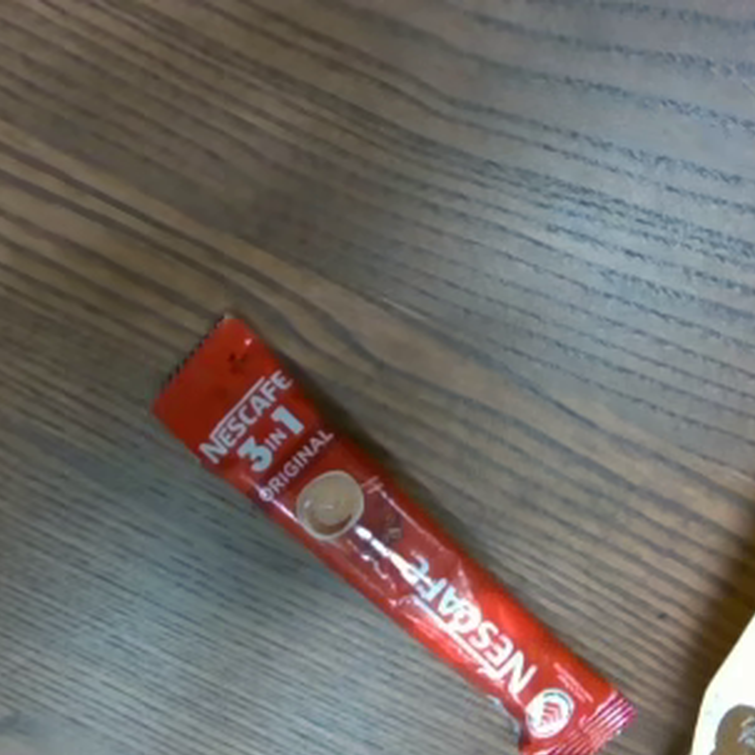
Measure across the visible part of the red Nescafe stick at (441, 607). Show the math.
True size ≈ 15.4 cm
Edge pixels: (190, 360), (589, 753)
Size in the image = √((589 − 190)² + (753 − 360)²) = 560 px
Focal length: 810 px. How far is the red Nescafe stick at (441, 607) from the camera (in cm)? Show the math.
Depth = focal length × true size / size in the image = 810 × 15.4 / 560 = 22.3 cm
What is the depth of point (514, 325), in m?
0.204
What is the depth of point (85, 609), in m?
0.239
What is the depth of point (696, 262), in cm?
19.6
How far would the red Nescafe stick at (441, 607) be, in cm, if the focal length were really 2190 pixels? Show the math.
Depth = focal length × true size / size in the image = 2190 × 15.4 / 560 = 60.2 cm
